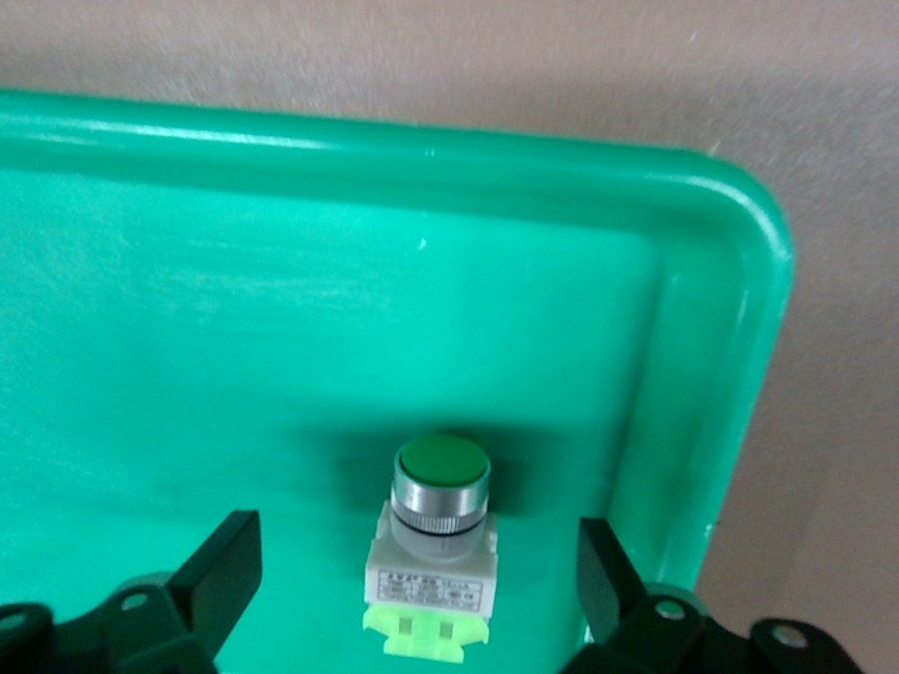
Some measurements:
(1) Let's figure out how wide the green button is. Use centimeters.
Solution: 2.4 cm.
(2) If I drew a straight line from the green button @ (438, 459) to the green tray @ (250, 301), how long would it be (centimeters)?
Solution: 7.0 cm.
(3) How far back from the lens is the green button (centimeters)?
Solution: 15.2 cm.
